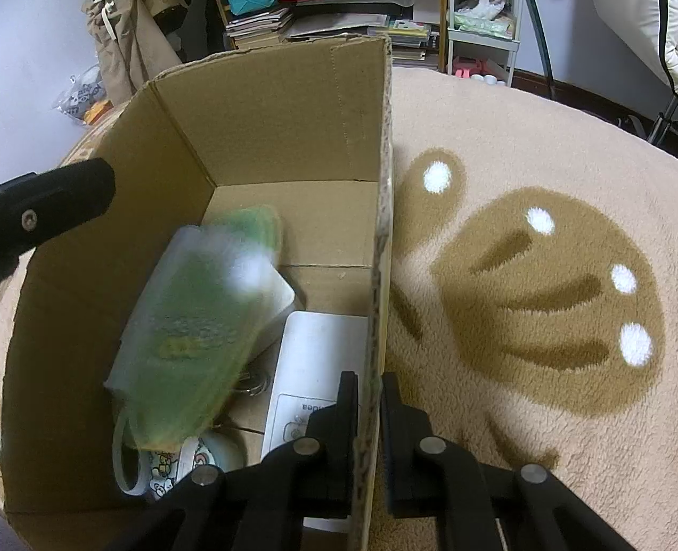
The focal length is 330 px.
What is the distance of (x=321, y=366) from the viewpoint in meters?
0.151

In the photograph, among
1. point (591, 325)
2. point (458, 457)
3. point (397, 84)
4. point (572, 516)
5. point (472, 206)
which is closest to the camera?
point (572, 516)

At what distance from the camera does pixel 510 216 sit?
0.654 ft

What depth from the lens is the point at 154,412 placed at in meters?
0.131

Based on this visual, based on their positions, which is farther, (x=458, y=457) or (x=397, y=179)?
(x=397, y=179)

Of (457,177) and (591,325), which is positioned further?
(457,177)

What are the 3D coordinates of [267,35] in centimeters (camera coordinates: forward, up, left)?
(82.7, 76.8, 24.3)

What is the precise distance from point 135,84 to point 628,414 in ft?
4.581

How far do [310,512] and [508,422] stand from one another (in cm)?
12.4

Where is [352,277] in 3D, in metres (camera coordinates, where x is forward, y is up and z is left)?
(0.192, -0.001, -0.008)

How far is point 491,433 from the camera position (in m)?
0.139

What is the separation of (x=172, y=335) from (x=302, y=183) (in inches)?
5.44

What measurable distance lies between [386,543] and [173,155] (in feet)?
0.853

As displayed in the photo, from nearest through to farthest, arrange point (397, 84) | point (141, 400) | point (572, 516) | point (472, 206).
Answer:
point (572, 516), point (141, 400), point (472, 206), point (397, 84)

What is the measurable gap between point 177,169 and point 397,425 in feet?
0.674

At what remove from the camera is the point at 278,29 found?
2.663 ft

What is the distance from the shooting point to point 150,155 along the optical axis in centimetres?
16.9

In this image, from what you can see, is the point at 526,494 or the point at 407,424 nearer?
the point at 526,494

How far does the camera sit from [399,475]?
65 mm

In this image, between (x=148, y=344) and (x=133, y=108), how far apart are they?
133mm

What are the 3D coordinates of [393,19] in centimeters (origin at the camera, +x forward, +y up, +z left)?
(78.3, 80.2, -14.8)

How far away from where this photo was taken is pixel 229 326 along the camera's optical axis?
0.493 ft

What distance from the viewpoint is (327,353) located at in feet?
0.503
